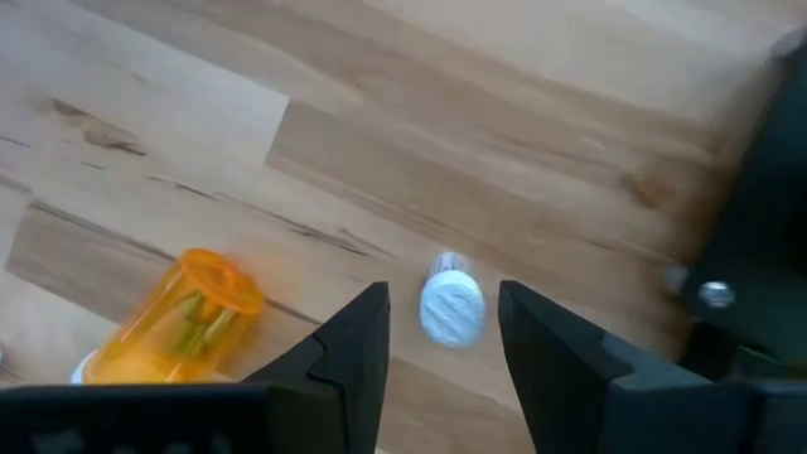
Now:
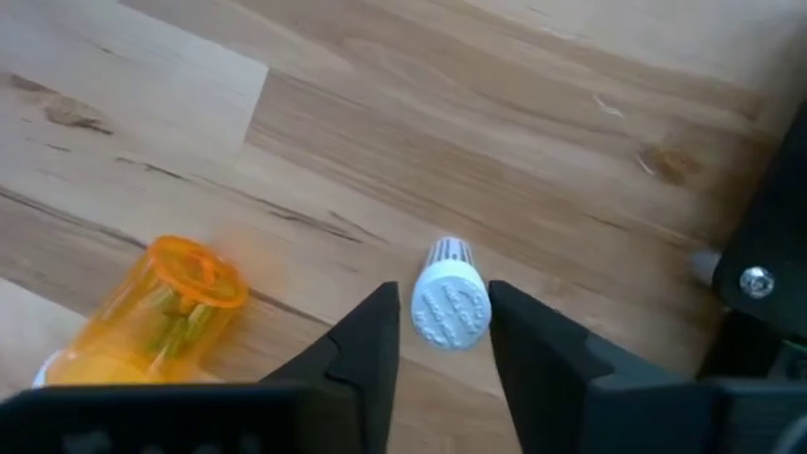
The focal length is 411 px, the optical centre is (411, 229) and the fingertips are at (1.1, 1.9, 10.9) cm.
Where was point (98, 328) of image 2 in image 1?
[130, 332]
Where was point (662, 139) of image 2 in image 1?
[638, 169]
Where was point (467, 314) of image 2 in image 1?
[465, 319]
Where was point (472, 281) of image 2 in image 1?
[471, 289]
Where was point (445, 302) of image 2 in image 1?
[446, 309]
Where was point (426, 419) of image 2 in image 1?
[426, 420]
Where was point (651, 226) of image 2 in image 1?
[630, 245]
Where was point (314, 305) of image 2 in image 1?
[323, 313]
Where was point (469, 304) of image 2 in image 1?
[468, 310]
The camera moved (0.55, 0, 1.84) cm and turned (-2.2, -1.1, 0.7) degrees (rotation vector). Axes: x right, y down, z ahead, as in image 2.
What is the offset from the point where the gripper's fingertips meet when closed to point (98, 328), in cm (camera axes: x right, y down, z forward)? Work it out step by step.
Match in image 1: (130, 332)
Lens distortion: small
Corrected for the turn = (130, 332) rotated by (2.2, 1.1, -0.7) degrees = (145, 317)
Disparity in x = 145 − 98 = 47 px
Pixels from centre = 145 − 411 = -266 px
Depth = (focal length × move right − pixels from centre × move ahead) / disparity = (411 × 0.55 − (-266) × 1.84) / 47 = (226.05 − (-489.44)) / 47 = 715.49 / 47 = 15.2 cm
Right of the camera = (x − centre x) × depth / focal length = (98 − 411) × 15.2 / 411 = -11.6 cm
Down from the camera = (y − centre y) × depth / focal length = (328 − 229) × 15.2 / 411 = 3.7 cm
Offset = (right, down, depth) − fingertips = (-11.6, 3.7, 15.2) − (1.1, 1.9, 10.9) = (-12.7, 1.8, 4.3) cm
Is that point where the fingertips would close? no
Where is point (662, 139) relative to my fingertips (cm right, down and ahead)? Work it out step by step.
Match in image 1: (638, 169)
Lens distortion: small
Corrected for the turn = (638, 169) rotated by (2.2, 1.1, -0.7) degrees = (649, 149)
Disparity in x = 649 − 662 = -13 px
Pixels from centre = 649 − 411 = 238 px
Depth = (focal length × move right − pixels from centre × move ahead) / disparity = (411 × 0.55 − 238 × 1.84) / (-13) = (226.05 − 437.92) / (-13) = -211.87 / (-13) = 16.3 cm
Right of the camera = (x − centre x) × depth / focal length = (662 − 411) × 16.3 / 411 = 10.0 cm
Down from the camera = (y − centre y) × depth / focal length = (139 − 229) × 16.3 / 411 = -3.6 cm
Offset = (right, down, depth) − fingertips = (10.0, -3.6, 16.3) − (1.1, 1.9, 10.9) = (8.9, -5.5, 5.4) cm
Is that point where the fingertips would close? no
